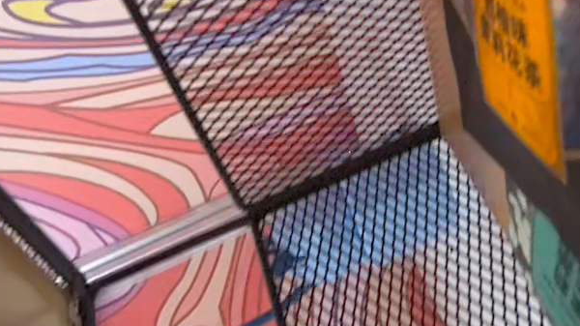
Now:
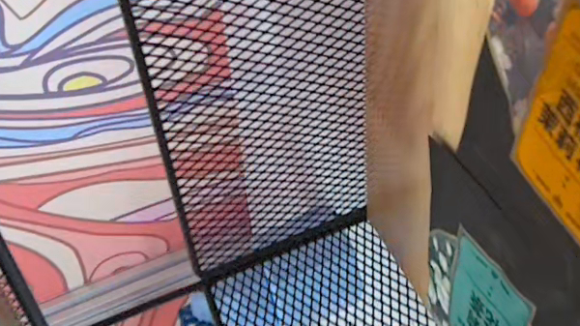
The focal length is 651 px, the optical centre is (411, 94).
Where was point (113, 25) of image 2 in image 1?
out of view
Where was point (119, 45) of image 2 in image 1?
out of view
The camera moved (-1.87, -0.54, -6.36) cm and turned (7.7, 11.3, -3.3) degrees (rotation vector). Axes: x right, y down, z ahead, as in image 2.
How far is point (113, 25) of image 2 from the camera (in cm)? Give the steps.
Match in image 1: out of view, so can't triangulate
Depth by eye ≈ 55.8 cm
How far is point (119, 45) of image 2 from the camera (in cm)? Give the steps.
Match in image 1: out of view, so can't triangulate
Depth by eye ≈ 57.1 cm
